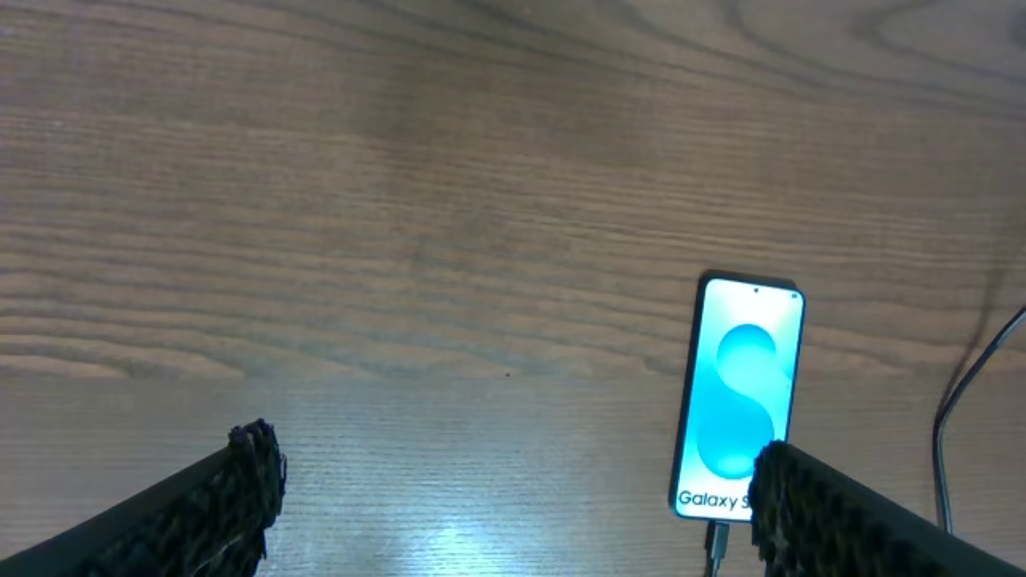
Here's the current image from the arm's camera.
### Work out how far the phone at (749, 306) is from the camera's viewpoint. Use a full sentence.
The distance between the lens and the phone at (749, 306) is 0.342 m.

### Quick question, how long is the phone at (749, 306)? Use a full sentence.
The longest visible dimension of the phone at (749, 306) is 0.161 m.

